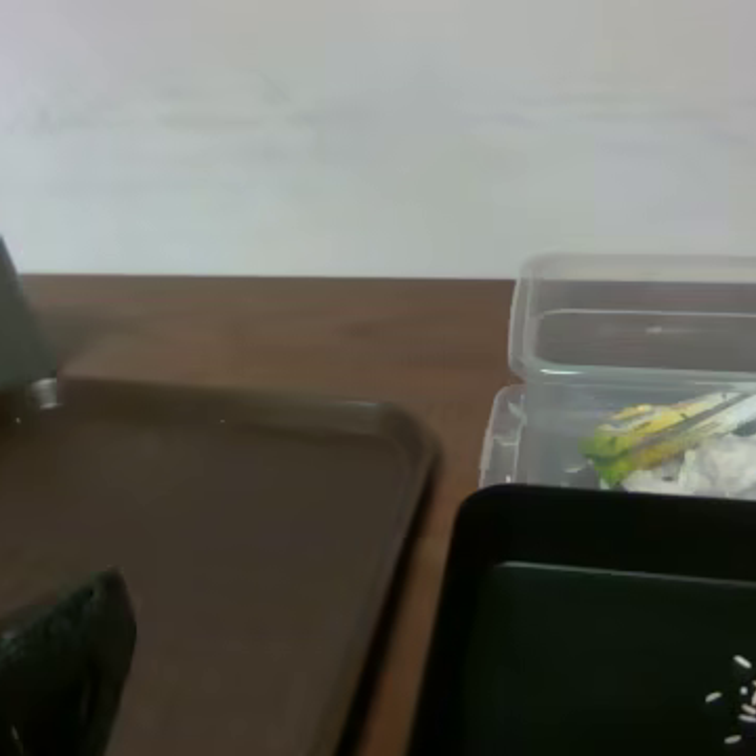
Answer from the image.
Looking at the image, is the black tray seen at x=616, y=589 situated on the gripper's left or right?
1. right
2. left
1.
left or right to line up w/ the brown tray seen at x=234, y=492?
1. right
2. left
2.
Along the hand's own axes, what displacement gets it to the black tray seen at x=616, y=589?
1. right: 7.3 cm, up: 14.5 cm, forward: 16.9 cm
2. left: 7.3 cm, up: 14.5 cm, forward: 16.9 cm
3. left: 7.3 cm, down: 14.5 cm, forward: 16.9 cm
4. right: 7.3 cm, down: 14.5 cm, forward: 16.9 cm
4.
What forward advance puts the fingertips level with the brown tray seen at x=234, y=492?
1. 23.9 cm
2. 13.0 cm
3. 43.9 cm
1.
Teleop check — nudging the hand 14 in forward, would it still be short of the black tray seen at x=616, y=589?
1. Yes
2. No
2.
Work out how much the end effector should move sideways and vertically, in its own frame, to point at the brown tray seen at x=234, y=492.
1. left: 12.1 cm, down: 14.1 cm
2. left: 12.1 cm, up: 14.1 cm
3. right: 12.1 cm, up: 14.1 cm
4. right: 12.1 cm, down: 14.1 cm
1.
